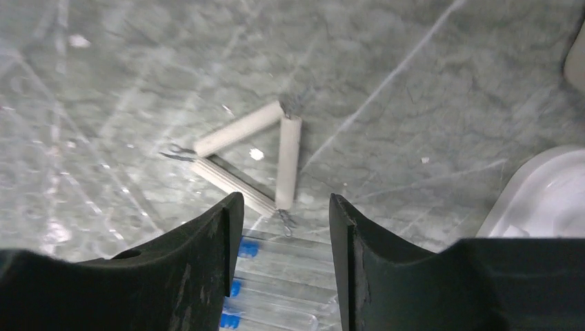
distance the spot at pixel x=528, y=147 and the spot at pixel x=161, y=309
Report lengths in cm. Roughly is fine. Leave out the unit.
20
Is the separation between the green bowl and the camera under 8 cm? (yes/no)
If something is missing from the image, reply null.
null
